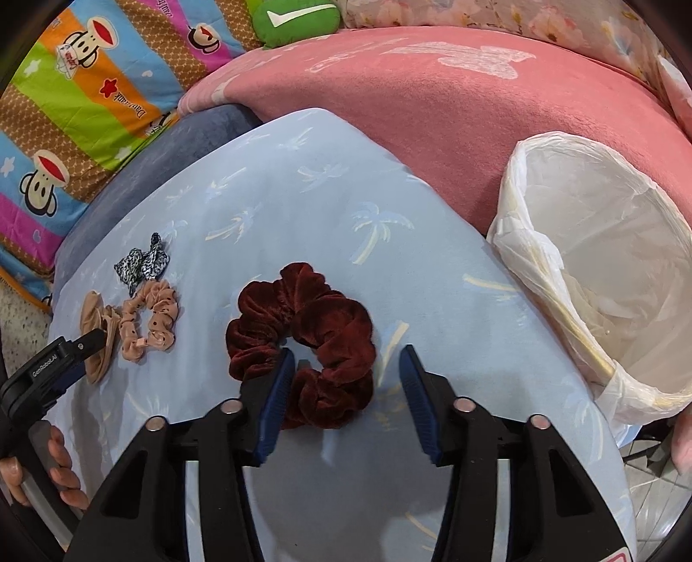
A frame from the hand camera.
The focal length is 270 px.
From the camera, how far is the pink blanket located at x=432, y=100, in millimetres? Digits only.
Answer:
245
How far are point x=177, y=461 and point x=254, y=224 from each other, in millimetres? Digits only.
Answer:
176
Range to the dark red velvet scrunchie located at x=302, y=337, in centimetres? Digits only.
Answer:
12.0
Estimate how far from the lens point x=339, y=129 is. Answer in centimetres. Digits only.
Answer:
25.6
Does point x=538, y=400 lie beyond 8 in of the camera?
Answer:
no
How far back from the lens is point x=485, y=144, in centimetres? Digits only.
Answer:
24.4
